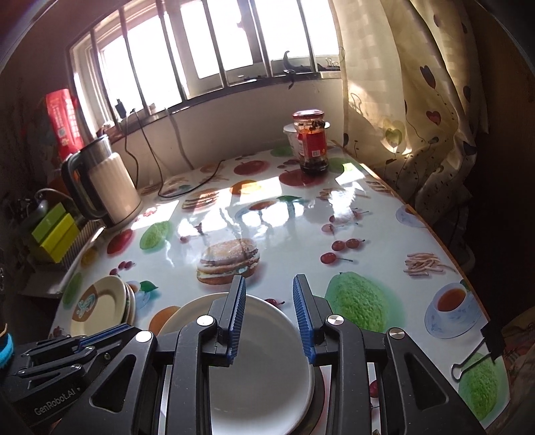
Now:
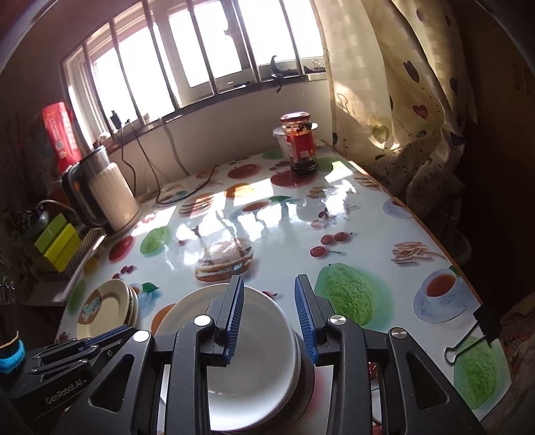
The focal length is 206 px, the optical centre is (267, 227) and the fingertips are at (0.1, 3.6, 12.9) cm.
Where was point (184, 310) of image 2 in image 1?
[187, 314]
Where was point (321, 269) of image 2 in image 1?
[331, 278]
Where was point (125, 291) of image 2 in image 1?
[122, 290]
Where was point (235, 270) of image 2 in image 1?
[240, 274]
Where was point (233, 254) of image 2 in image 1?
[238, 256]
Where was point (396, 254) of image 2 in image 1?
[409, 265]
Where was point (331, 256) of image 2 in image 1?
[342, 264]
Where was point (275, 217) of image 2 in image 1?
[282, 218]
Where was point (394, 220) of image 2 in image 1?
[406, 229]
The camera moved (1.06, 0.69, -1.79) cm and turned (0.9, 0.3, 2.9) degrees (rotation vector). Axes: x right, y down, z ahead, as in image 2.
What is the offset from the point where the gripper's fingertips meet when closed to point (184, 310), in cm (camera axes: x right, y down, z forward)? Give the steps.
Match in image 1: (187, 314)
Lens distortion: too large to triangulate
Estimated depth: about 15.0 cm
Right of the camera: about -6.8 cm
Down from the camera: about 6.8 cm
From the fingertips = (right, down, depth) - fingertips = (-6.8, 6.8, 15.0) - (0.1, 3.6, 12.9) = (-6.9, 3.2, 2.1) cm
Between the fingers? no
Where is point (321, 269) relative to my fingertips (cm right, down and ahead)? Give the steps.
Match in image 1: (331, 278)
Lens distortion: too large to triangulate
Estimated depth: about 24.9 cm
Right of the camera: about 6.8 cm
Down from the camera: about 5.4 cm
From the fingertips = (right, down, depth) - fingertips = (6.8, 5.4, 24.9) - (0.1, 3.6, 12.9) = (6.7, 1.8, 12.0) cm
Between the fingers? no
